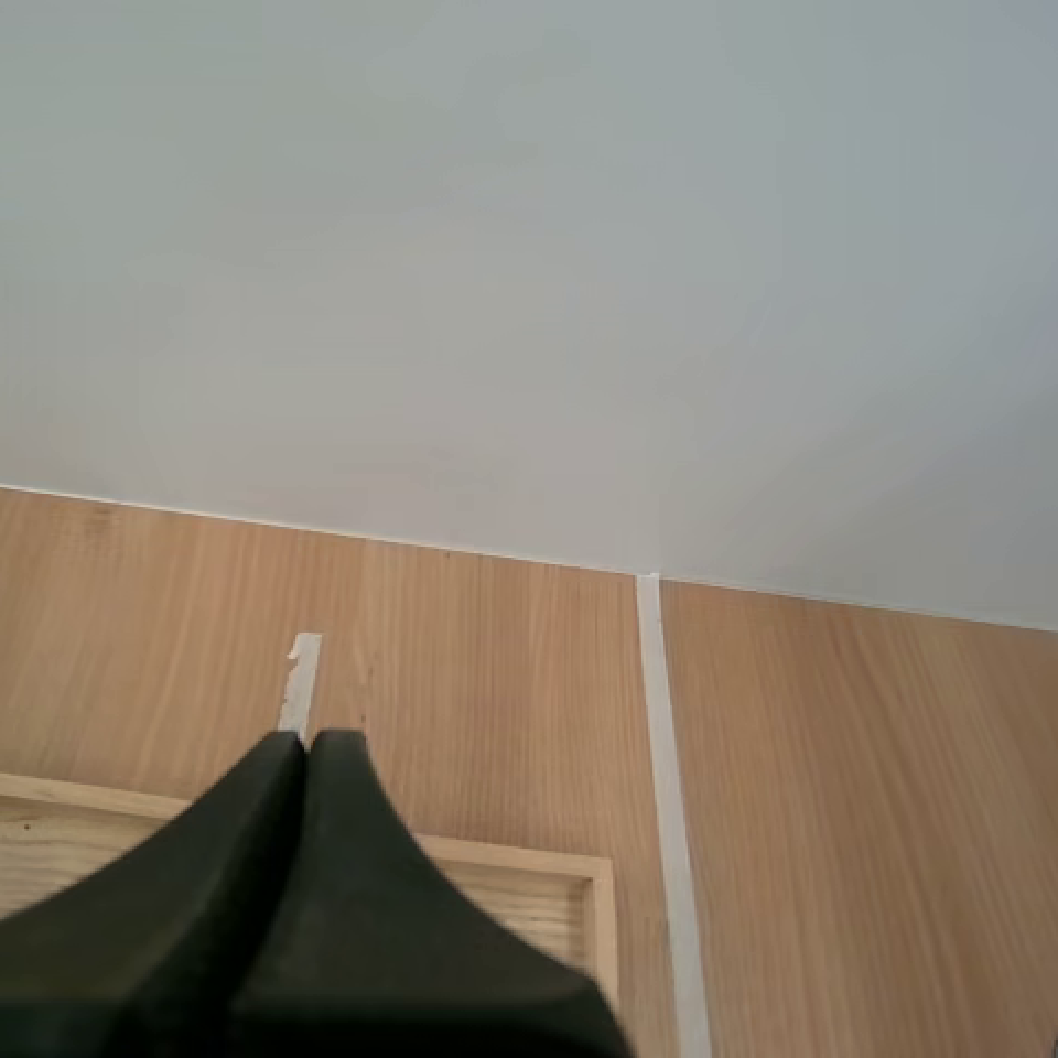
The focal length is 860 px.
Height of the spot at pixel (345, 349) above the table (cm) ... 11.9
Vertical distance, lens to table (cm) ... 34.7
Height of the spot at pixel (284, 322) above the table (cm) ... 12.9
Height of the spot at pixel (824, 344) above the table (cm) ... 15.5
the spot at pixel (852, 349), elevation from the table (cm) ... 15.4
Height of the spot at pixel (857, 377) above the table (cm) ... 14.2
